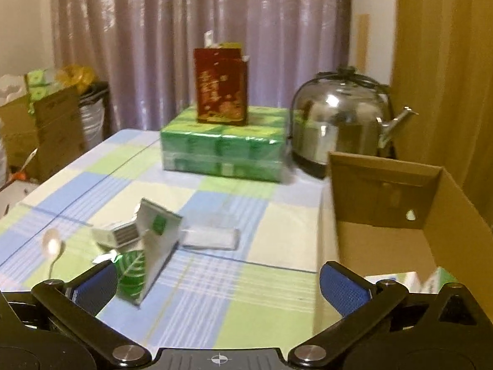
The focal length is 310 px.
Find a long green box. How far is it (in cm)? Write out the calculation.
Location: (251, 152)
Edge pixels: (160, 135), (285, 145)
Apparent size = √((285 − 160)² + (145 − 135)²) = 125 px
Actual size ≈ 26.2 cm
Distance from the camera = focal length × actual size / apparent size = 310 × 26.2 / 125 = 65.0 cm
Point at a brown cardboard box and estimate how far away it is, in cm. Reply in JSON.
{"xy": [389, 215], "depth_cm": 47.8}
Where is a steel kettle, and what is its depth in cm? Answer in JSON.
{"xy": [340, 110], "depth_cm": 60.2}
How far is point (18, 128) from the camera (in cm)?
116.0
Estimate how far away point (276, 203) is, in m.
0.57
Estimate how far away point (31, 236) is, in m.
0.48
